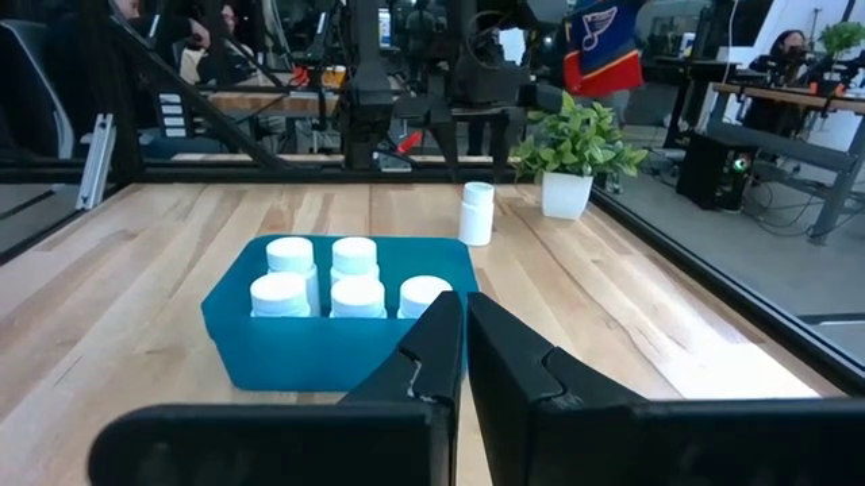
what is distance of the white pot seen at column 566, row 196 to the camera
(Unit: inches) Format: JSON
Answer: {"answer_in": 23.9}
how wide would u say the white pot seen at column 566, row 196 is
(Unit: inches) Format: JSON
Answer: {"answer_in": 2.5}
